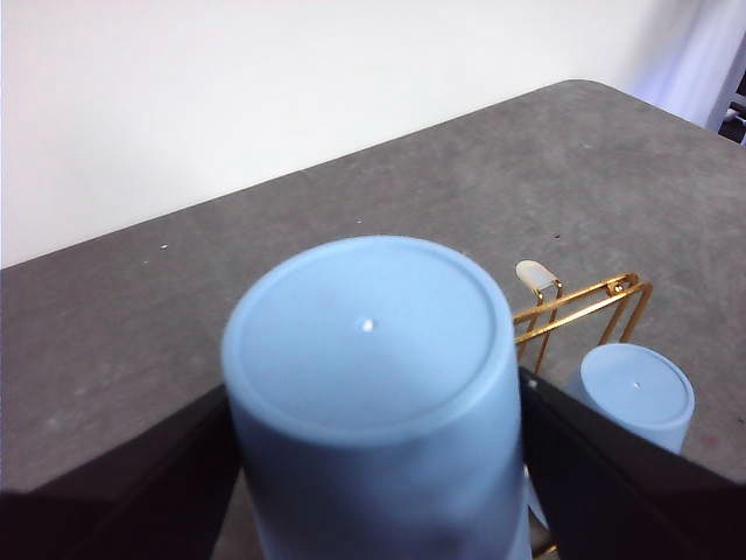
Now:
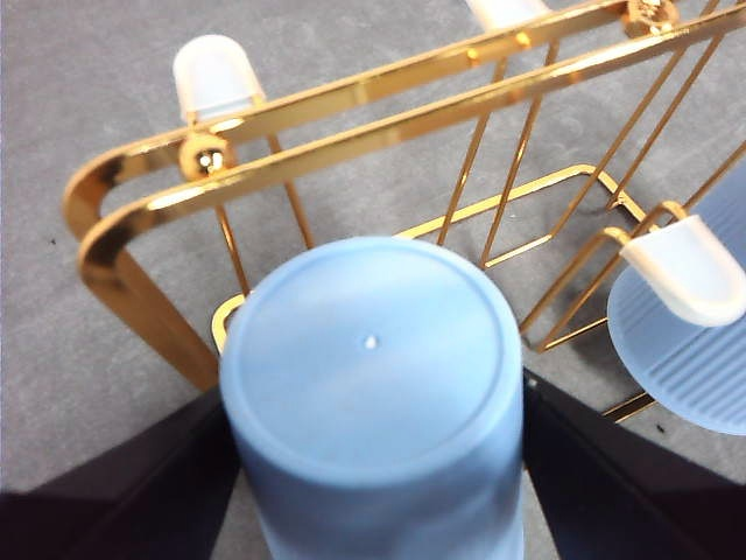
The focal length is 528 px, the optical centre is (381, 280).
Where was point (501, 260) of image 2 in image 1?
hidden
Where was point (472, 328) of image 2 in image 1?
moved
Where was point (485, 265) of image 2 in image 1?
hidden
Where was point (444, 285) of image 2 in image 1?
moved
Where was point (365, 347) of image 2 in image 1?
moved
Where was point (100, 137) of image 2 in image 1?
[193, 366]
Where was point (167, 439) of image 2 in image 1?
on the gripper
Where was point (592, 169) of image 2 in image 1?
hidden
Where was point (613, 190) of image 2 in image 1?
hidden
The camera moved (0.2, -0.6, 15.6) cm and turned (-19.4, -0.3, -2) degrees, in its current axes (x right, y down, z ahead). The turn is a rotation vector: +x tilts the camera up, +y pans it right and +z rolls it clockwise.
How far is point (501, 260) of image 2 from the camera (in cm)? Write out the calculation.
Same point in image 1: hidden, so can't triangulate
Depth ≈ 28.4 cm
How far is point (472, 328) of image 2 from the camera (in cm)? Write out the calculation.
Same point in image 1: it moved, so can't triangulate
Depth ≈ 9.6 cm
